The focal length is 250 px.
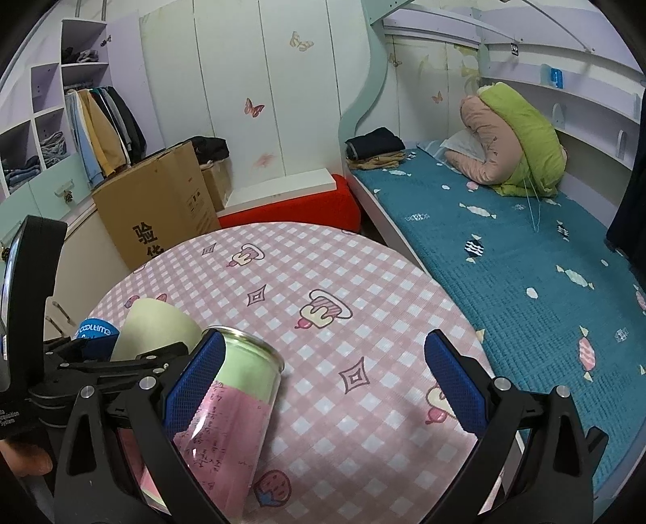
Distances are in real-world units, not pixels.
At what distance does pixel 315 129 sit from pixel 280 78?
395mm

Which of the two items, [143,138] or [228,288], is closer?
[228,288]

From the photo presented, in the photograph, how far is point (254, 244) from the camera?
35.4 cm

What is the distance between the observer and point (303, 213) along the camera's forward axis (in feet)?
4.224

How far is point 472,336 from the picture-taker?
7.29 inches

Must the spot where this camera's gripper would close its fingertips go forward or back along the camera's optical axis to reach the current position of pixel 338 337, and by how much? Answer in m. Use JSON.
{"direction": "forward", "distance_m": 0.084}

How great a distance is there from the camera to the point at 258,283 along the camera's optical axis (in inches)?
11.29

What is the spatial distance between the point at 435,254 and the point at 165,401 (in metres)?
0.754

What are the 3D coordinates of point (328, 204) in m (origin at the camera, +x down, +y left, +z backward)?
(-0.305, -0.027, -1.281)

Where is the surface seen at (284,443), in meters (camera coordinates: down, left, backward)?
(0.130, 0.028, -0.144)

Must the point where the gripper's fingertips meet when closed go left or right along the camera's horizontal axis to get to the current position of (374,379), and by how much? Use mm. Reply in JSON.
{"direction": "right", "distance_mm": 39}

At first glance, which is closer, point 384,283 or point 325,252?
point 384,283

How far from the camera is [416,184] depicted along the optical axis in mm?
1083

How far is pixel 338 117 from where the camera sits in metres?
1.347

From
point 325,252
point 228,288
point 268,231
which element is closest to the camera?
point 228,288

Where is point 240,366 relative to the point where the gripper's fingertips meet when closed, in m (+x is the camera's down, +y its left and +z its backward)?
(0.031, 0.054, -0.017)

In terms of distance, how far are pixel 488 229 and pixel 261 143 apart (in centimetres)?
130.2

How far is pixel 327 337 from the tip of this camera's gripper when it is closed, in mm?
92

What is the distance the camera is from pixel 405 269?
266 mm

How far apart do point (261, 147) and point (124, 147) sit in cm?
83.3

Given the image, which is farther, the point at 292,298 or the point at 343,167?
the point at 343,167

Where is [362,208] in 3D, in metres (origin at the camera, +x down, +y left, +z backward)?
(-0.302, -0.225, -1.374)

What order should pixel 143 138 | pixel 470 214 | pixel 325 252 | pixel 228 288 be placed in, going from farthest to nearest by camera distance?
pixel 143 138 → pixel 470 214 → pixel 325 252 → pixel 228 288

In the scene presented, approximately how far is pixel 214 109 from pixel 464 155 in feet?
4.740

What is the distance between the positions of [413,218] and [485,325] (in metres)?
0.500

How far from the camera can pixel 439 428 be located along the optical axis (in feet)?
0.435

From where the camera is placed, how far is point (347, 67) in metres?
1.142
